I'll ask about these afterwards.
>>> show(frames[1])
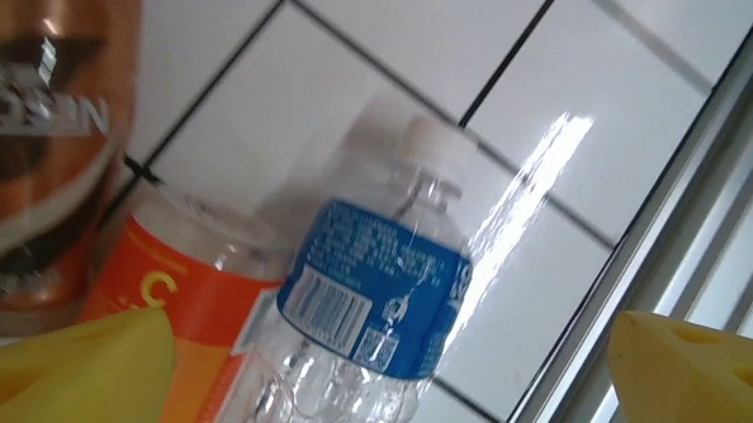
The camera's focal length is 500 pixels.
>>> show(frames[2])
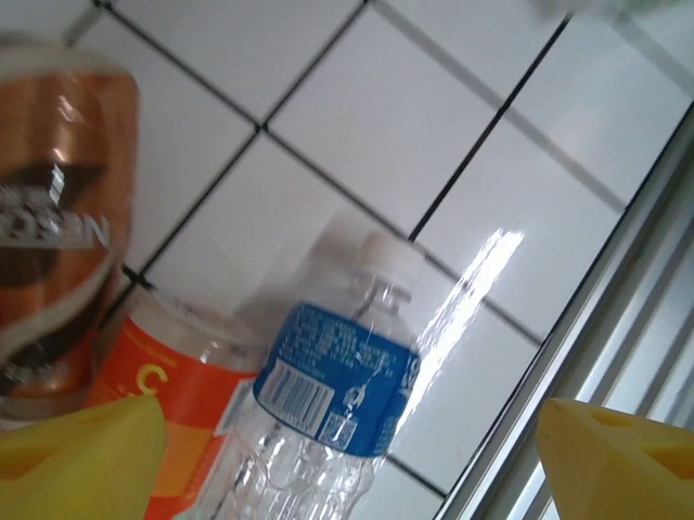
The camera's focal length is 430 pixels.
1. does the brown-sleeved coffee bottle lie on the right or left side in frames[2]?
left
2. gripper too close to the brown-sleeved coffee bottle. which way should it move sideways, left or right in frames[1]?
right
